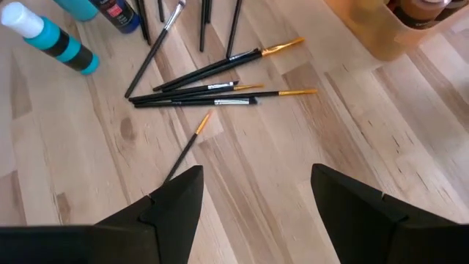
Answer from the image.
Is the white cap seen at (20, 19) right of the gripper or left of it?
Left.
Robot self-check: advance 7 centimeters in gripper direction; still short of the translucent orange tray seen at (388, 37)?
Yes.
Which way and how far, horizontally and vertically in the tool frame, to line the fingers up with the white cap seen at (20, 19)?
22.4 centimeters left / 7.7 centimeters up.
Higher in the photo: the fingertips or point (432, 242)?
The fingertips.
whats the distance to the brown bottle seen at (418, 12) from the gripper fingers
Roughly 20.5 centimeters.
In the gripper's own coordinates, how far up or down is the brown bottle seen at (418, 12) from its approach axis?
8.1 centimeters up.
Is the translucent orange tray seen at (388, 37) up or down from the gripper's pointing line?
Up.
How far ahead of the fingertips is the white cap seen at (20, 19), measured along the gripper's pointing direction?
Roughly 15.7 centimeters.
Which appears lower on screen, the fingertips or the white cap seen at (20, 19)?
The fingertips.
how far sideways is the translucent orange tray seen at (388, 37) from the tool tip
13.4 centimeters right.
